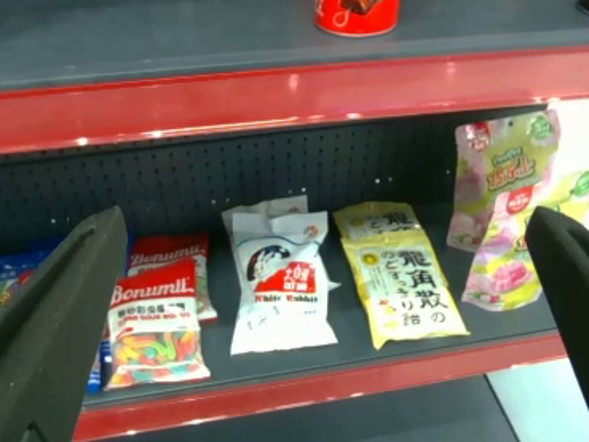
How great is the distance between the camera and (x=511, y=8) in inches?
18.12

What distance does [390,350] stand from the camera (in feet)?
2.325

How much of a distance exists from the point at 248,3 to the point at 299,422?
87.5 centimetres

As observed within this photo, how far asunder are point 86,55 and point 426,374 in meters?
0.584

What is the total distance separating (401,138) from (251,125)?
0.530 meters

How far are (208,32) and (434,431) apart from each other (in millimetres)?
977

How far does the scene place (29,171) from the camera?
76.3 centimetres

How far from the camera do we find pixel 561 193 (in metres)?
0.679

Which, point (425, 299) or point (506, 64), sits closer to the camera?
point (506, 64)

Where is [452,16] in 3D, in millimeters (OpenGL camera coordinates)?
(129, 168, -439)

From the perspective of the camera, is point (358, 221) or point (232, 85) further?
point (358, 221)

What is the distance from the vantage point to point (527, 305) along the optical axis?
2.628 feet

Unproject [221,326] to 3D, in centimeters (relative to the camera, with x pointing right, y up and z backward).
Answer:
(-10.4, -14.9, -73.1)

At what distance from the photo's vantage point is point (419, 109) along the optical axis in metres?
0.403

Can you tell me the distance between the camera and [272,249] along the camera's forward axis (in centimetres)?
75.4

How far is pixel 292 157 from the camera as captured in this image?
33.08 inches

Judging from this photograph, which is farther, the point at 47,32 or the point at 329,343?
the point at 329,343
